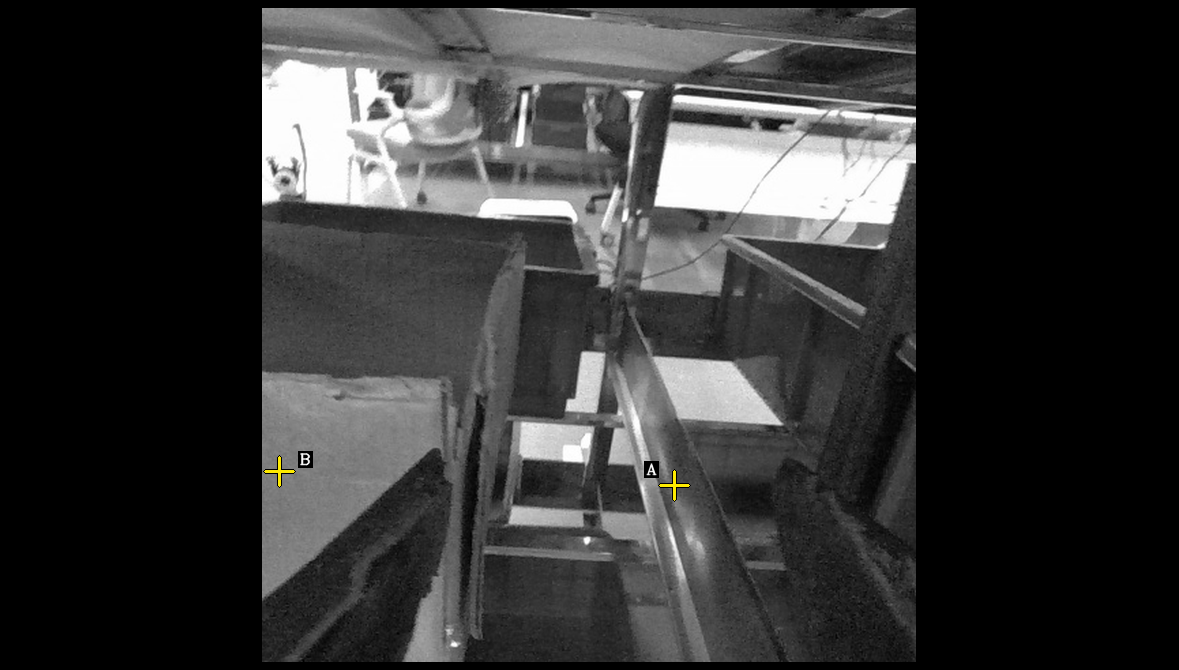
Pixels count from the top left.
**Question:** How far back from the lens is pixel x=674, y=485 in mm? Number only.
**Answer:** 514

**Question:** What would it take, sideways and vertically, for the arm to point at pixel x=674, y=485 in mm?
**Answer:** 98 right, 300 down

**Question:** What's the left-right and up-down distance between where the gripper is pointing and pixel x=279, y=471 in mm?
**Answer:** 122 left, 85 down

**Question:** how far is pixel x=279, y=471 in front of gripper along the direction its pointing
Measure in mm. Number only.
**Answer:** 89

